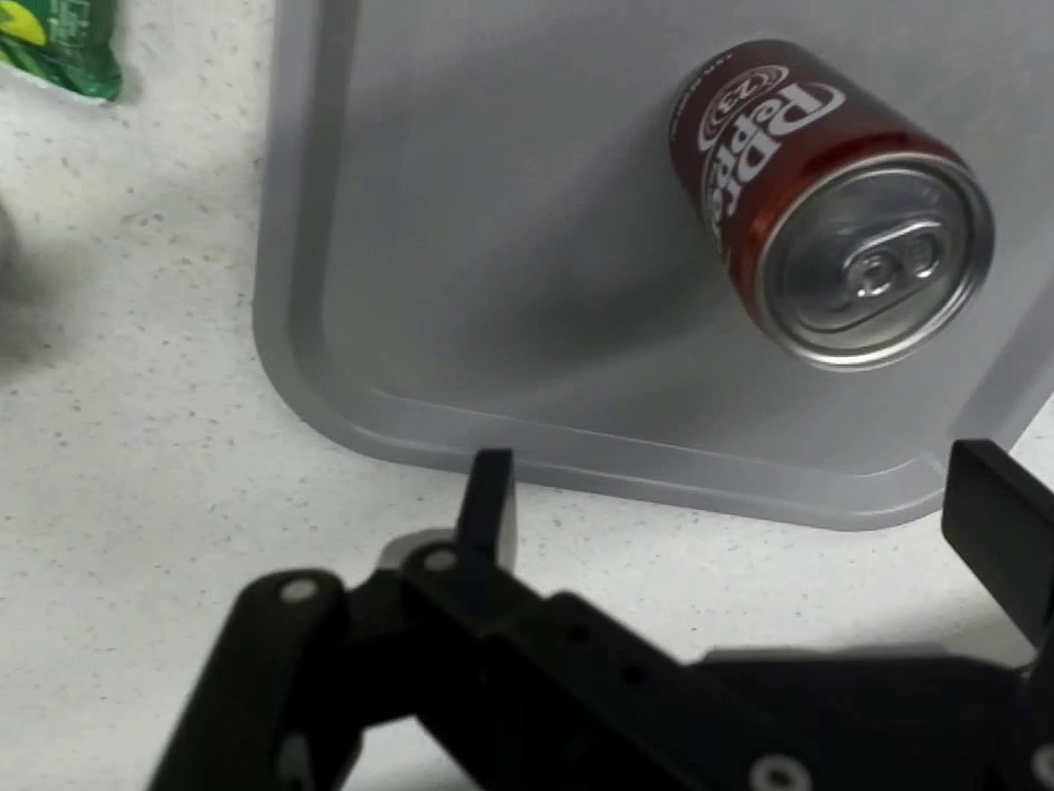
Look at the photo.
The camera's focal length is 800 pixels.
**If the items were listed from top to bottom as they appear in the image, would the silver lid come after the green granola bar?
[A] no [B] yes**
[B]

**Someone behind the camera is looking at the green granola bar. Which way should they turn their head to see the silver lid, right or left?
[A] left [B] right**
[B]

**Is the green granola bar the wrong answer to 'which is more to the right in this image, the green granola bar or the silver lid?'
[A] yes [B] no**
[A]

